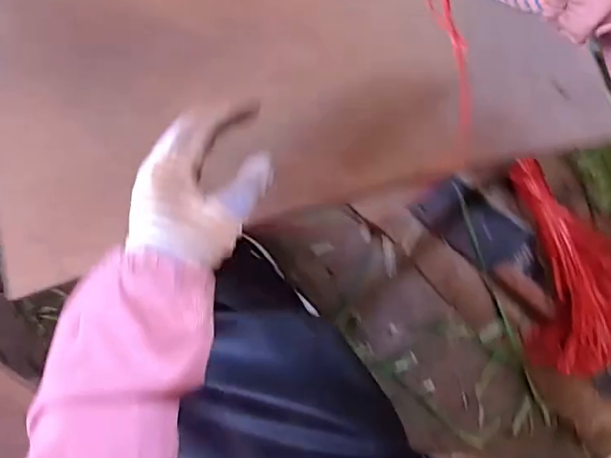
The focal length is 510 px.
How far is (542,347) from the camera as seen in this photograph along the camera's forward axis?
0.74 m

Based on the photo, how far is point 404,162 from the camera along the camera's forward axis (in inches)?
15.81

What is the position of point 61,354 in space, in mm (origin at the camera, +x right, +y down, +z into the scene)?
(-148, 72, 278)

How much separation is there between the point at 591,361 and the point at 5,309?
1172 mm

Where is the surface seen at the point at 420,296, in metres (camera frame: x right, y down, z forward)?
(0.184, 0.106, 0.804)

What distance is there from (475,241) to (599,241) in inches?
8.54

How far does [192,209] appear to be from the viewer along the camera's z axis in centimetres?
30.1

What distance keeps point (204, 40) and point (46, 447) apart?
1.176ft

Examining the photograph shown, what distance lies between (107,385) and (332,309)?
1.876 ft

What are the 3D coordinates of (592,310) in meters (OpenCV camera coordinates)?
(0.446, 0.112, 0.700)

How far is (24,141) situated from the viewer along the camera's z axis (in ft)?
1.49

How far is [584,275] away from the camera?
715 millimetres

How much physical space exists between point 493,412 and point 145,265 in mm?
683

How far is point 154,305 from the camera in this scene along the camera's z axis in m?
0.29

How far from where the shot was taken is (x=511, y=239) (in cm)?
78.3

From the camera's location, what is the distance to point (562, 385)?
735mm

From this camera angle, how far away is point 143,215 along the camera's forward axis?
304 mm
